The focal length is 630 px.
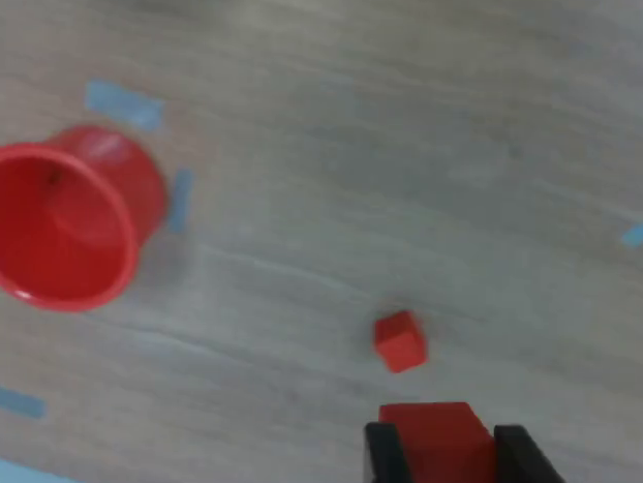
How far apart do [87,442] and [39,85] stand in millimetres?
273

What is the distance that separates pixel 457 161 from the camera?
0.36 metres

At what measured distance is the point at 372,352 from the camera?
42.6 cm

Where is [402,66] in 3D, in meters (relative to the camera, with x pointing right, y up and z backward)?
(0.044, 0.095, -0.345)

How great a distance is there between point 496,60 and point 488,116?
1.17 inches

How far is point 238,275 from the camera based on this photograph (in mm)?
412

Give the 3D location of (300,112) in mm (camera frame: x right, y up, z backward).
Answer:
(-12, 74, -362)

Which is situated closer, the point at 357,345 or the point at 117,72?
the point at 117,72

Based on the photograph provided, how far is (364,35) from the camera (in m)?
0.34

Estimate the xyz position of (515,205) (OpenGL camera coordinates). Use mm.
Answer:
(113, 21, -371)

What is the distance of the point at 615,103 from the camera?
34.2 cm

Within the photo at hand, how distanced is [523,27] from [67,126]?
10.41 inches

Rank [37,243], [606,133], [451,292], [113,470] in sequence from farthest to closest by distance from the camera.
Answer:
[113,470], [451,292], [37,243], [606,133]

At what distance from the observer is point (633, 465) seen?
0.44m

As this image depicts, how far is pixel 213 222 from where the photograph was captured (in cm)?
39.8

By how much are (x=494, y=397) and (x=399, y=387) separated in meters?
0.06

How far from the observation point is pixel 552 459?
1.471 ft

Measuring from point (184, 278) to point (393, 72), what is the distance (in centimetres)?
18.8

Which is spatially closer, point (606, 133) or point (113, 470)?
point (606, 133)

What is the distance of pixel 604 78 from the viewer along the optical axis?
0.34 metres

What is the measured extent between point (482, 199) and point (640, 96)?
0.317 ft

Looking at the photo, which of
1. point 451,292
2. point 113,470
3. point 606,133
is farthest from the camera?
point 113,470

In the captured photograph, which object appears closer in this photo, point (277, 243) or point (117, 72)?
point (117, 72)
